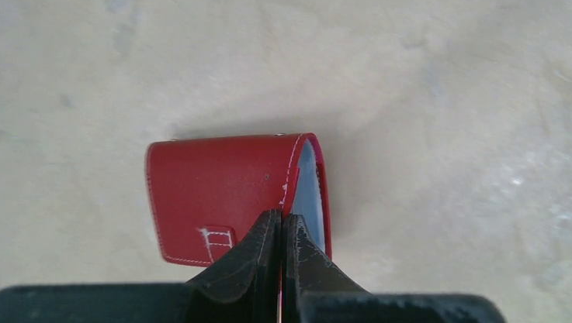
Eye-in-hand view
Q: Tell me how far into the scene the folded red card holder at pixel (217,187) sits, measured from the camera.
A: About 165 millimeters.
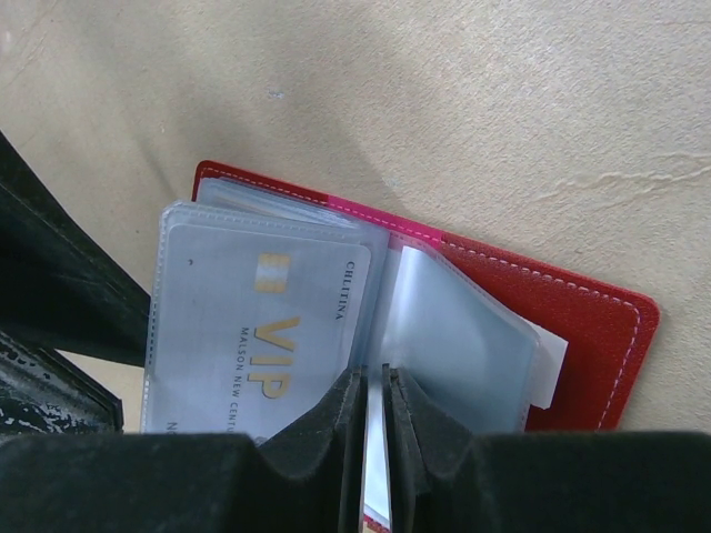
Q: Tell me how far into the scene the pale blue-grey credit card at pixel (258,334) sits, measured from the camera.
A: About 138 millimeters.
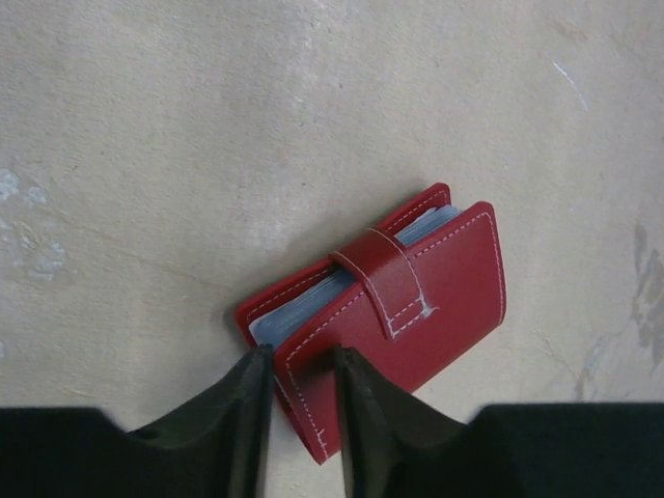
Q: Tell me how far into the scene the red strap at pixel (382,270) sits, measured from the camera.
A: About 157 millimeters.
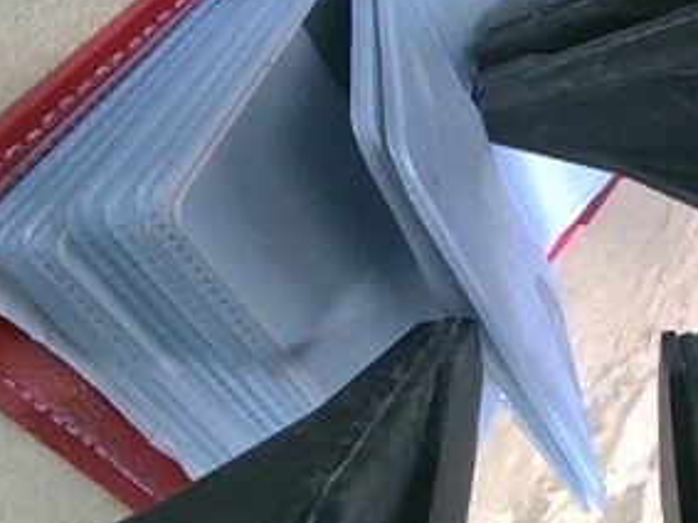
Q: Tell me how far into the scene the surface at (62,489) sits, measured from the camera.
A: About 177 millimeters.
